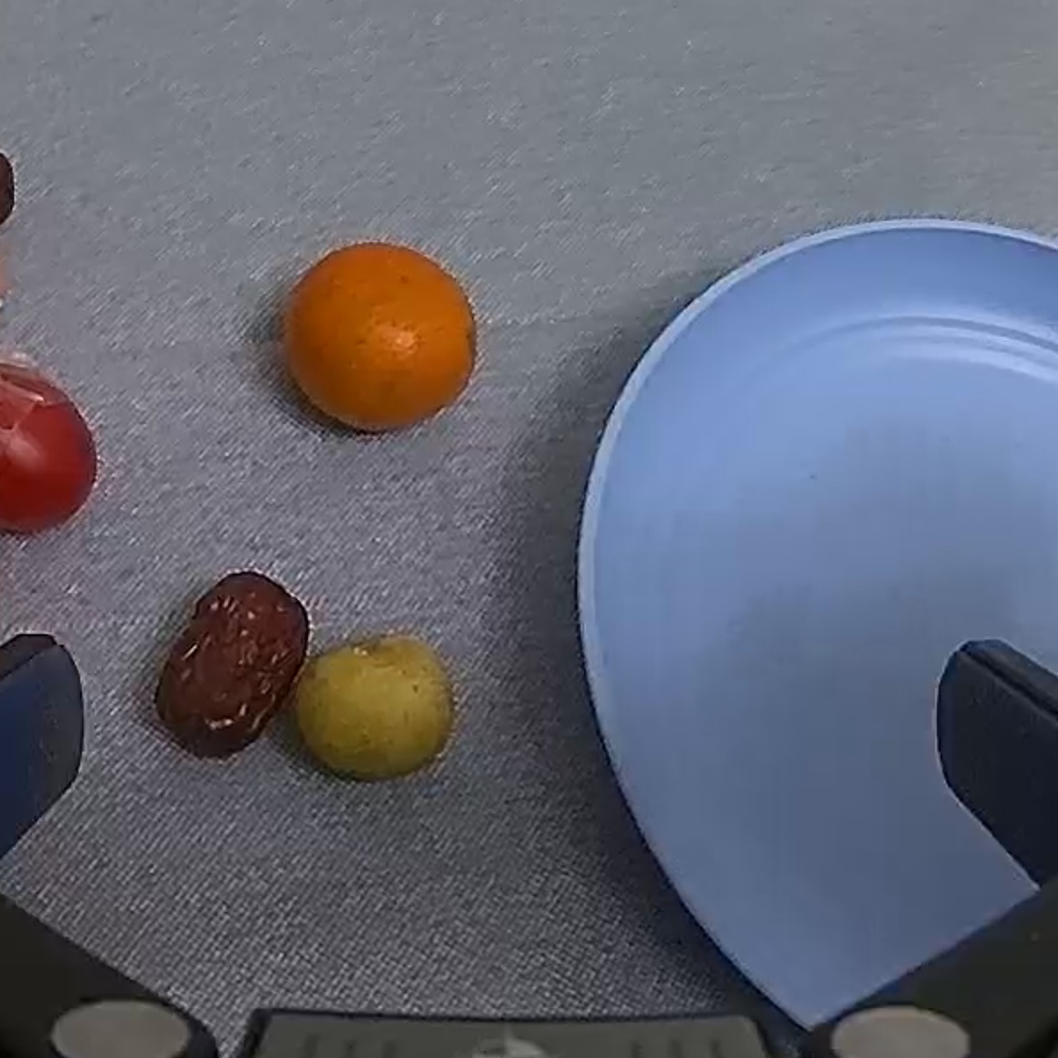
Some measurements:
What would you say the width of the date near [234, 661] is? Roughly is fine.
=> About 2 centimeters.
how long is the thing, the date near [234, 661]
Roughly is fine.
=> around 3 centimeters
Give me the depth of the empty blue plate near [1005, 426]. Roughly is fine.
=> The empty blue plate near [1005, 426] sits about 29 centimeters away.
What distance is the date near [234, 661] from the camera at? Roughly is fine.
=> 22 centimeters from the camera.
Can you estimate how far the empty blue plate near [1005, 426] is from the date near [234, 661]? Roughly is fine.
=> ~18 centimeters
